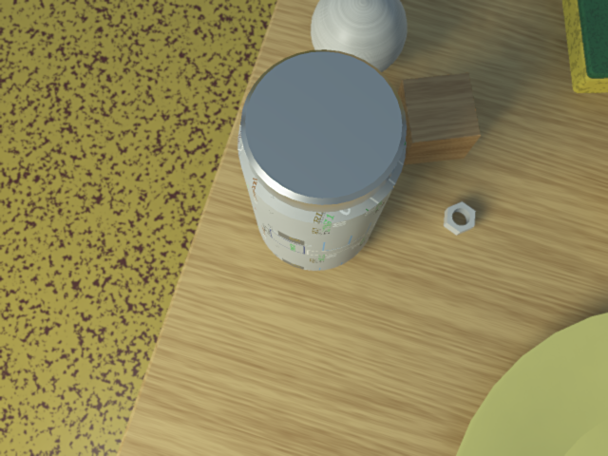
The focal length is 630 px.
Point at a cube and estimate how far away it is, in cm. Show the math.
Pixel: (439, 118)
Opposite edges: (434, 76), (442, 160)
Apparent size = √((442 − 434)² + (160 − 76)²) = 84 px
Physical size ≈ 5.1 cm
Depth = focal length × physical size ÷ apparent size = 630 × 5.1 ÷ 84 = 38.2 cm
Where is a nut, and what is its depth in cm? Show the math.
Pixel: (463, 210)
Opposite edges: (443, 225), (474, 212)
Apparent size = √((474 − 443)² + (225 − 212)²) = 34 px
Physical size ≈ 2.0 cm
Depth = focal length × physical size ÷ apparent size = 630 × 2.0 ÷ 34 = 37.1 cm
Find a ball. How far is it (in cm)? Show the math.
Pixel: (361, 28)
Opposite edges: (312, 36), (406, 36)
Apparent size = 406 − 312 = 94 px
Physical size ≈ 5.4 cm
Depth = focal length × physical size ÷ apparent size = 630 × 5.4 ÷ 94 = 36.2 cm
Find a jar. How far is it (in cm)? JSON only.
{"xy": [320, 155], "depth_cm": 23.6}
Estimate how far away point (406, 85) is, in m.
0.354
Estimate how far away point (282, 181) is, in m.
0.234
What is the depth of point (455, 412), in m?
0.350
